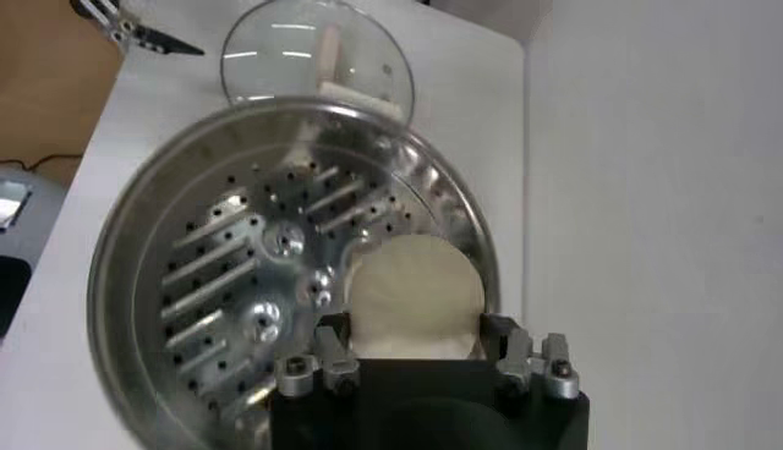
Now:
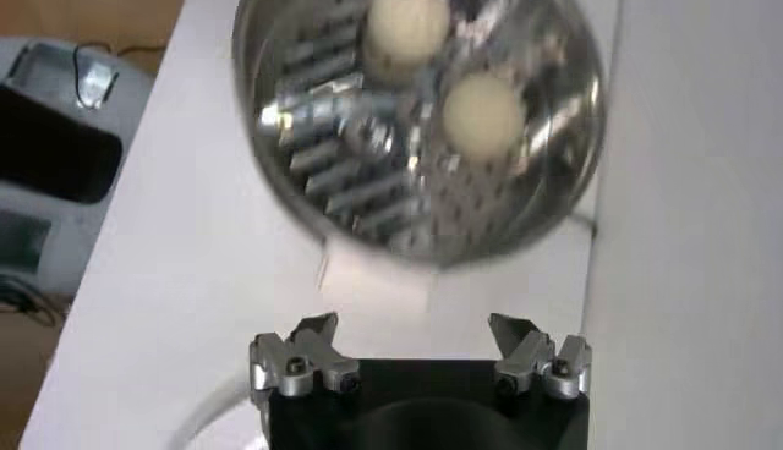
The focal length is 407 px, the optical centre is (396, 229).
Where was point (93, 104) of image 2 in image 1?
[2, 225]
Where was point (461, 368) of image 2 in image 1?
on the gripper
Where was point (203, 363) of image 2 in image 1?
out of view
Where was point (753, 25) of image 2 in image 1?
[628, 168]
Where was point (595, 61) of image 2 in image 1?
[484, 235]
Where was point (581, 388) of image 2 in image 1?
on the gripper
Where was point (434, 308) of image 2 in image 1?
out of view
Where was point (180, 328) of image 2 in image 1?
out of view
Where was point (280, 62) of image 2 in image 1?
[165, 260]
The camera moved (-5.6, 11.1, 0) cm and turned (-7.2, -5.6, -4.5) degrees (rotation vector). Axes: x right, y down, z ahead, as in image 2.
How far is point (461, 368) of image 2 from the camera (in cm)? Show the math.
Match in image 1: it moves with the camera, so can't triangulate
Depth by eye ≈ 16.1 cm
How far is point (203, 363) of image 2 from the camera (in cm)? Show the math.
Match in image 1: out of view, so can't triangulate
Depth by eye ≈ 43.3 cm
